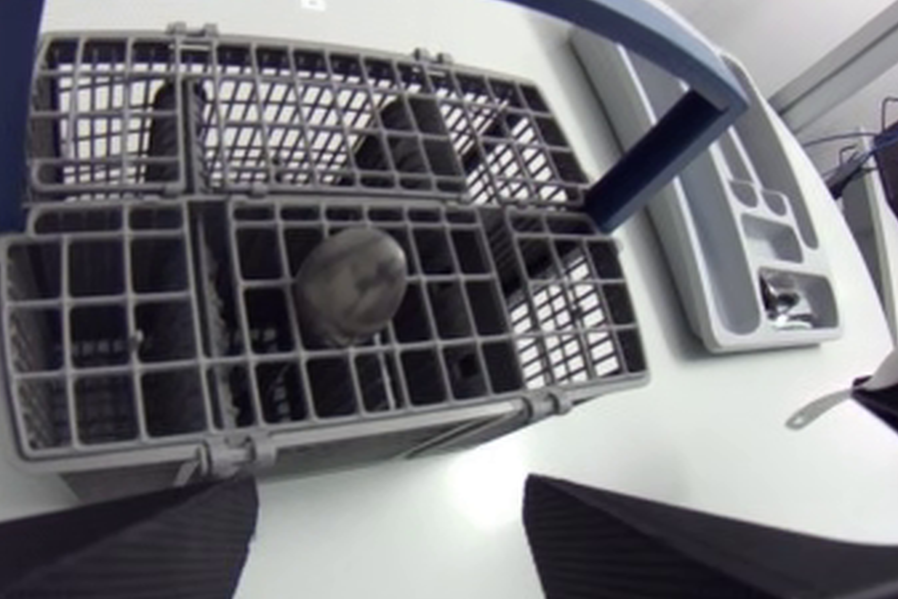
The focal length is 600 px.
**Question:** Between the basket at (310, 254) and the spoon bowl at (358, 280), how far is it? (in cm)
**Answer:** about 1.9 centimetres

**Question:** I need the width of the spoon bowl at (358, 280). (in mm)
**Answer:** about 28 millimetres

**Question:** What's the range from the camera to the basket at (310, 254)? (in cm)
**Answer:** about 16.4 centimetres

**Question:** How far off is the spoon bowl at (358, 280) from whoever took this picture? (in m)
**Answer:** about 0.155 metres

